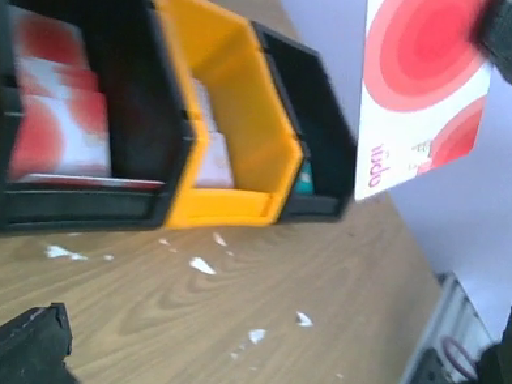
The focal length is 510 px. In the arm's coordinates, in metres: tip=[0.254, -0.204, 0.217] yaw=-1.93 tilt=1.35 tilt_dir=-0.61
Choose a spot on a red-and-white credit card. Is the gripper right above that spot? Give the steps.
Red-and-white credit card: at (427, 71)
Going straight down, the gripper lands: below the picture
Error right in the picture ~ 0.029 m
Error up in the picture ~ 0.084 m
Picture right, in the arm's axes = (cos(yaw), sin(yaw)) = (cos(-1.93), sin(-1.93)) = (-0.352, -0.936)
Picture up, in the arm's axes = (-sin(yaw), cos(yaw)) = (0.936, -0.352)
Move = error right * picture right + error up * picture up = 0.029 * (-0.352, -0.936) + 0.084 * (0.936, -0.352) = (0.068, -0.057) m
New position = tip + move = (0.254, -0.204) + (0.068, -0.057) = (0.322, -0.261) m
Distance to move = sqrt(0.068**2 + (-0.057)**2) = 0.089 m
Lined up (within 0.02 m)? 0.089 >= 0.02, so no
